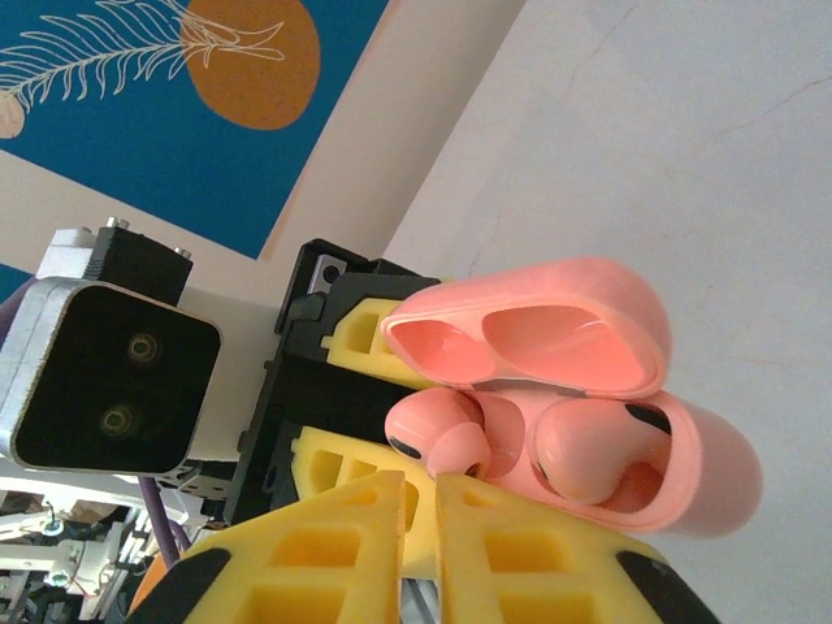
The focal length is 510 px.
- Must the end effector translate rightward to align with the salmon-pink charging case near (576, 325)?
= yes
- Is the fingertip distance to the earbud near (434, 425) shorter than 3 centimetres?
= yes
